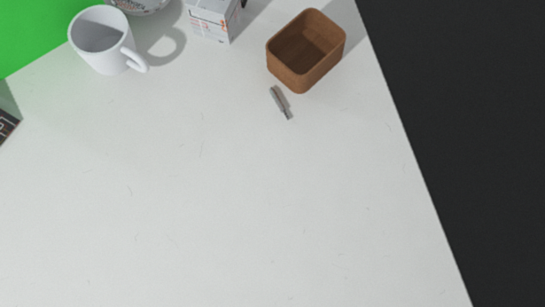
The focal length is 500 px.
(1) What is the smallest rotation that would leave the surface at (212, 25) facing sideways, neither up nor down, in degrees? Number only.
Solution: 0
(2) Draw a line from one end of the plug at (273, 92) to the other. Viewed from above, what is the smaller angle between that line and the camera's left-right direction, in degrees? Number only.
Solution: 63
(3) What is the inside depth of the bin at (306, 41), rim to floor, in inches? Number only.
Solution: 1.7
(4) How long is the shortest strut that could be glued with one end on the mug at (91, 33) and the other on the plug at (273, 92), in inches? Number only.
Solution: 6.1
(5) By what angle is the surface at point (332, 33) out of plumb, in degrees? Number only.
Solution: 0
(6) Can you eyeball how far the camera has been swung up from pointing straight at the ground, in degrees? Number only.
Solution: 20
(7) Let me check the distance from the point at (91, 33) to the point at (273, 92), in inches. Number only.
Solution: 10.1
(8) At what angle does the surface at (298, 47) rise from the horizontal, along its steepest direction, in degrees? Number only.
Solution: 0
